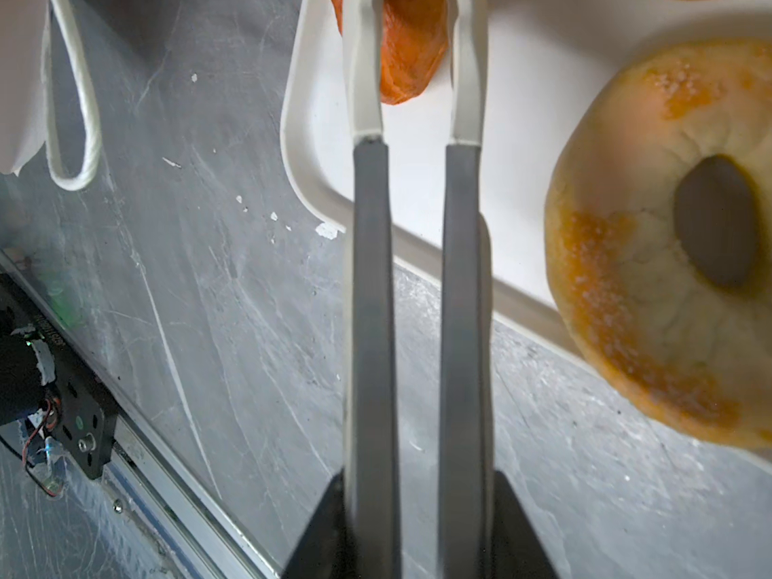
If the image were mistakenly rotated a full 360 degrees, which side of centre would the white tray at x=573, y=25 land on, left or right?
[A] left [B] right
B
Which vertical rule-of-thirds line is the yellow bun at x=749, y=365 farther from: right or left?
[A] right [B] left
B
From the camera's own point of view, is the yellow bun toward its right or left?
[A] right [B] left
A
